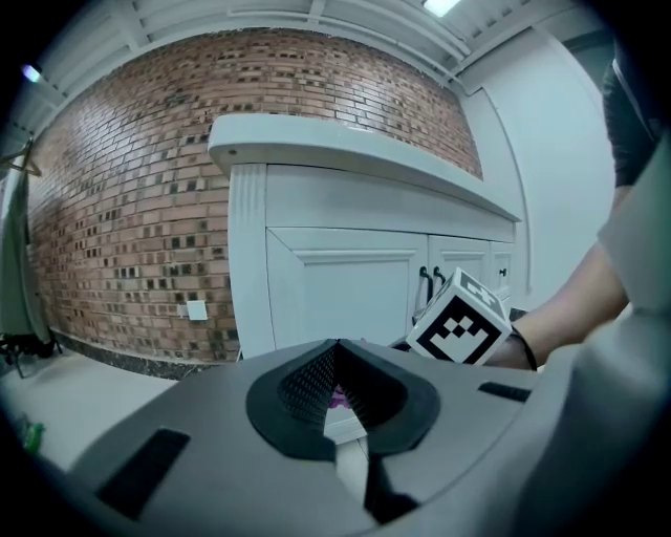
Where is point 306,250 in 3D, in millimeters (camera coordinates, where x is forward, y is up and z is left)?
(215, 19, 40)

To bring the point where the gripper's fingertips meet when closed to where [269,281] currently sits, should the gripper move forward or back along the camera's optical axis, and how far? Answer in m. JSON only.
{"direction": "forward", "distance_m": 0.092}

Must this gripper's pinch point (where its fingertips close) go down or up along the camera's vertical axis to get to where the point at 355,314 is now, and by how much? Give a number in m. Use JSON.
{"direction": "down", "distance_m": 0.029}

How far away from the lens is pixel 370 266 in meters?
0.25

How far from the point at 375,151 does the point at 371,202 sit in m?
0.08

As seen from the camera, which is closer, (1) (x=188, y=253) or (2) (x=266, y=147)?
(2) (x=266, y=147)

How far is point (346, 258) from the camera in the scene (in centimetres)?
23.6

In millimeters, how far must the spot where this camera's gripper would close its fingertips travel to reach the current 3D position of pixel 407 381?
59

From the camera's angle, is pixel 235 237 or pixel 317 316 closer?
pixel 235 237

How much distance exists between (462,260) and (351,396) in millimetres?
400

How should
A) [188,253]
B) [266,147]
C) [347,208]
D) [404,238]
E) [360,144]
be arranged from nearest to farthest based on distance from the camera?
[266,147] < [360,144] < [347,208] < [404,238] < [188,253]

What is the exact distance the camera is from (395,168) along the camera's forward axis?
0.21 meters

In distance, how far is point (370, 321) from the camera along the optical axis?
26.0cm

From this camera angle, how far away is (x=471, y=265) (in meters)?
0.34

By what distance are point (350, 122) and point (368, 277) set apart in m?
0.90

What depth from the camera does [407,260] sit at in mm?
274

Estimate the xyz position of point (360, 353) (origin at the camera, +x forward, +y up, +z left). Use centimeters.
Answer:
(8.4, -5.3, -1.4)

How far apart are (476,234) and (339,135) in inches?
16.55

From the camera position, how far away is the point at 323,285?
230mm

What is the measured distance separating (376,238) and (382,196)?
0.235 ft

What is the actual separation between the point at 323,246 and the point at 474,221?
16.21 inches

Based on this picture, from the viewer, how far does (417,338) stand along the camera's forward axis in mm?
117

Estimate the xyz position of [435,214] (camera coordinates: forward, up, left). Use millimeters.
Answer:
(285, 101, -205)

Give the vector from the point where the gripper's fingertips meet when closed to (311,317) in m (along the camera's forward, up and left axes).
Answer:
(0.118, -0.026, 0.043)

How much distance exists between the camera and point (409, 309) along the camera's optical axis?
0.28 m

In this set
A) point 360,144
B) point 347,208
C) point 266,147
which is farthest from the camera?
point 347,208

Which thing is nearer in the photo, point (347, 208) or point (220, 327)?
point (347, 208)
